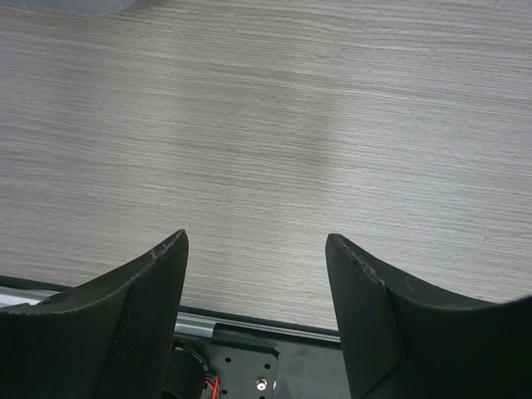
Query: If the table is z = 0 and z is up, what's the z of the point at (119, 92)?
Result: Relative to the table, the height of the point at (119, 92) is 0.0 centimetres.
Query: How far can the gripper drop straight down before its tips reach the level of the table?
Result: The tool tip's height over the table is 14.5 centimetres.
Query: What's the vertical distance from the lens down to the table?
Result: The lens's height over the table is 28.5 centimetres.
